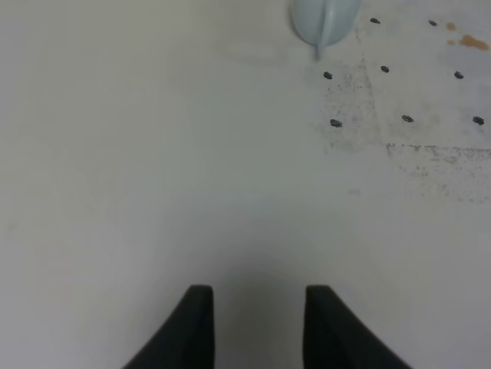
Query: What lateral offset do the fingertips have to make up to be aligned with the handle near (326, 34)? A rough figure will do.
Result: For the handle near (326, 34): 8 cm right.
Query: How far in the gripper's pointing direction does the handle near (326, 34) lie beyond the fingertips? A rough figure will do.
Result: Approximately 40 cm.
